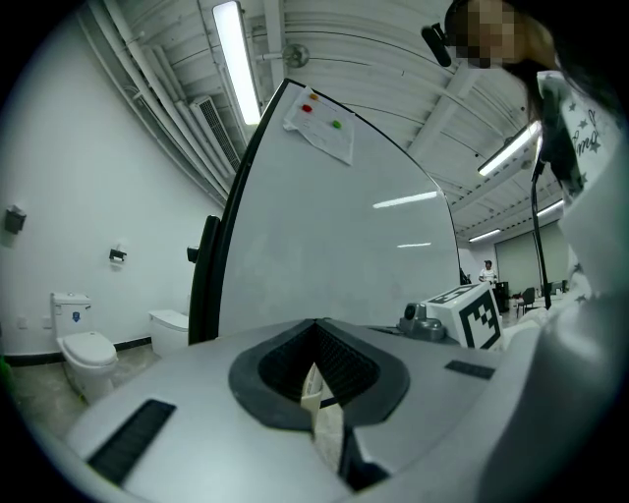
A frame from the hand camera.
**Can you tell how far the surface at x=234, y=316 is from the camera (centimetres)?**
18.6 cm.

**Camera-to-surface at x=407, y=222 range (centimetres)?**
43.9 cm.

**Depth order question: does the surface at x=389, y=229 come after the surface at x=274, y=337 going away from the camera?**
Yes.

**What's the depth to the surface at x=399, y=228 (centimetres)?**
40.9 cm.

**Guess how far the surface at x=322, y=176 is from the lens. Answer in centimetres.**
30.4 cm.

